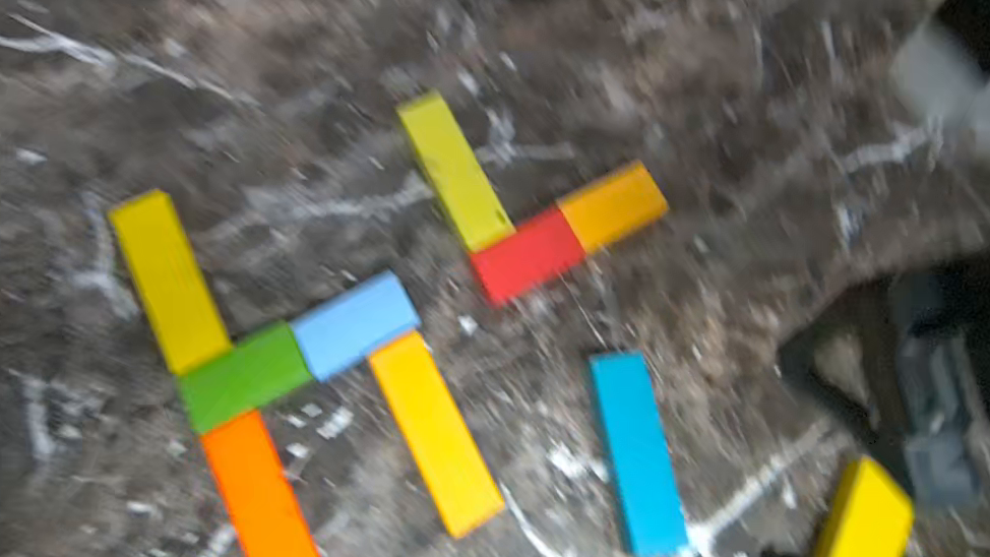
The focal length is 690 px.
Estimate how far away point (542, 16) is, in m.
0.455
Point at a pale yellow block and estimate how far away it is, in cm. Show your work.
Location: (183, 312)
Edge pixels: (134, 198), (203, 363)
Apparent size = √((203 − 134)² + (363 − 198)²) = 179 px
Actual size ≈ 9.2 cm
Distance from the camera = focal length × actual size ÷ apparent size = 690 × 9.2 ÷ 179 = 35.5 cm
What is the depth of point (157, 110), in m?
0.403
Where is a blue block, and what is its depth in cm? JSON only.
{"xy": [623, 388], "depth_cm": 35.9}
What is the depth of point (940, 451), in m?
0.204
